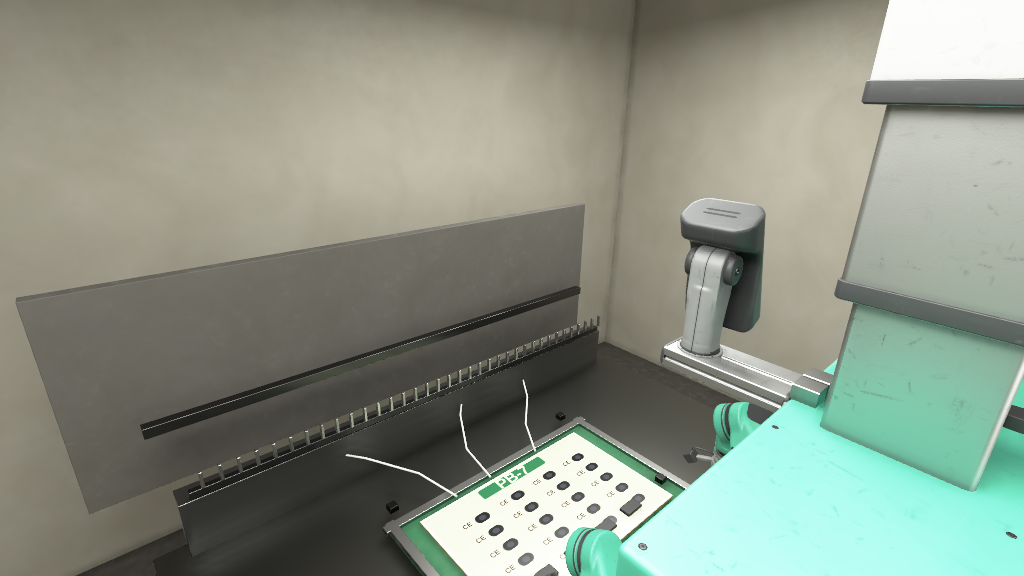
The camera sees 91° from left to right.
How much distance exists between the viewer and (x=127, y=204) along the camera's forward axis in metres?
1.817

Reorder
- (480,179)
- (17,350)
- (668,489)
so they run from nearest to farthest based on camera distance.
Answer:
(668,489) < (17,350) < (480,179)

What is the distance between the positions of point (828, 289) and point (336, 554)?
271.0 centimetres

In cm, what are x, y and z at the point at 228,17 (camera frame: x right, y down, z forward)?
(-103.7, -99.0, 186.2)

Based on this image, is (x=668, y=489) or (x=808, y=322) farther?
(x=808, y=322)

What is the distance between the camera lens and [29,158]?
1.620 meters

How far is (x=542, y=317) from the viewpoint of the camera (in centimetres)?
232.6

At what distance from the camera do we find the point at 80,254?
176.9 centimetres

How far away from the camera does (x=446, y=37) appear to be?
245.5cm

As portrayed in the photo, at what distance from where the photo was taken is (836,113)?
100.96 inches

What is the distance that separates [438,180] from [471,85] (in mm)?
515

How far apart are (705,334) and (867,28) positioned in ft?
8.762

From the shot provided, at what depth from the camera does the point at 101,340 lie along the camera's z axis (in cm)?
124.6

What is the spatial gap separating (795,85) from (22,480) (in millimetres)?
3797

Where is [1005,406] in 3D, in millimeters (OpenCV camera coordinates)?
(345, 83, 356)

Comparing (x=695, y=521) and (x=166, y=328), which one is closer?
(x=695, y=521)

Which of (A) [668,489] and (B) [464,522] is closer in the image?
(B) [464,522]

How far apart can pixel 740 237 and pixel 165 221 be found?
2082 mm

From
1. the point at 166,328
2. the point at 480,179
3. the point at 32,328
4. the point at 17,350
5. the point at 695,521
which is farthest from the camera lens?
the point at 480,179

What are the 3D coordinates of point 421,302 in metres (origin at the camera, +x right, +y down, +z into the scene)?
(-0.330, 0.053, 1.852)

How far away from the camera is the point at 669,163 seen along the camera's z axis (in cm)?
332.2

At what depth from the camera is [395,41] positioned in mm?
2295

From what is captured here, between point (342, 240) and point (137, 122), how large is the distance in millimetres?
875
